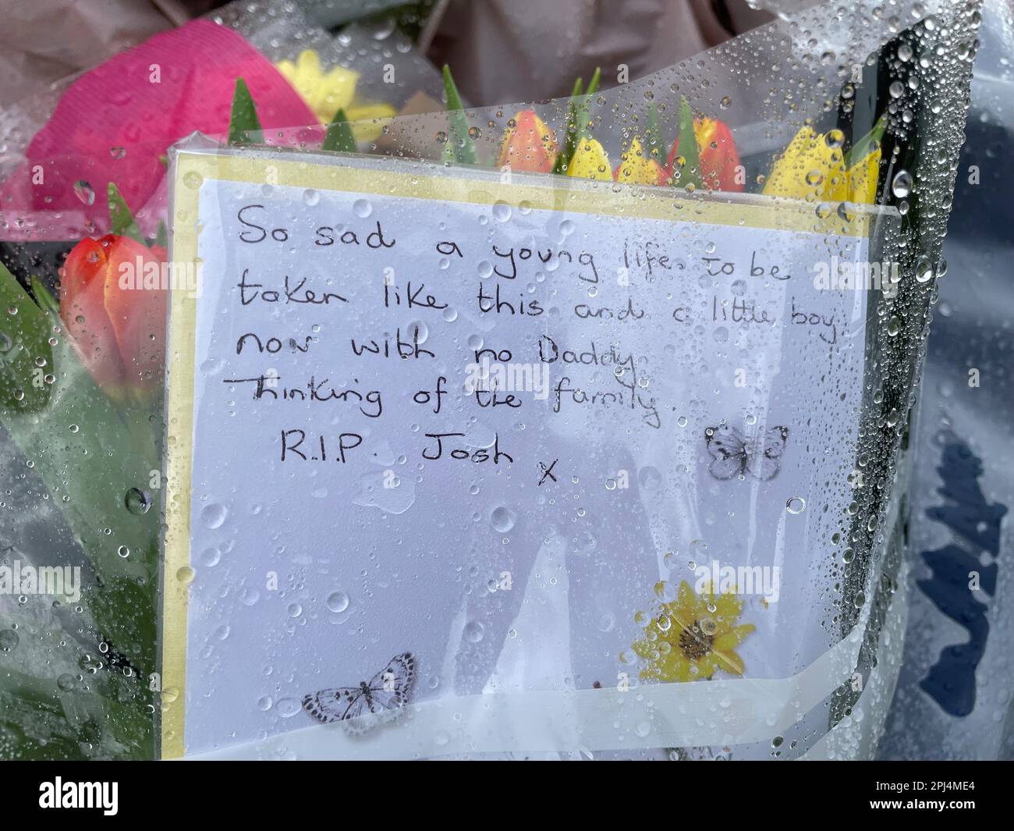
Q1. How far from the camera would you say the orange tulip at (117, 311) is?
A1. 0.248 m

